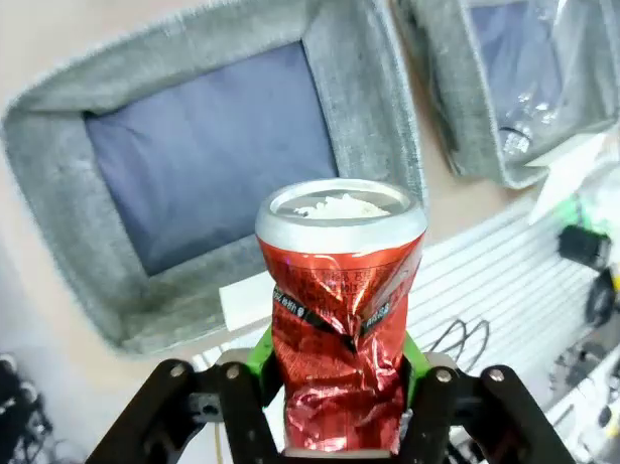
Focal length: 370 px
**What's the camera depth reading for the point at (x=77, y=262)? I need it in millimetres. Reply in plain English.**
From where the picture was taken, the point at (x=77, y=262) is about 249 mm away.

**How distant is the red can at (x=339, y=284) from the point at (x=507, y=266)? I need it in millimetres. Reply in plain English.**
Going straight from the point at (x=507, y=266) to the red can at (x=339, y=284) covers 644 mm.

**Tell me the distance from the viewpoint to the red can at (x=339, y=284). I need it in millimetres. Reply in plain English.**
Along the camera's viewing axis, the red can at (x=339, y=284) is 97 mm out.

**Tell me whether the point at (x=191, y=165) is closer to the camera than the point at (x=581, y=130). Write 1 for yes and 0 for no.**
1

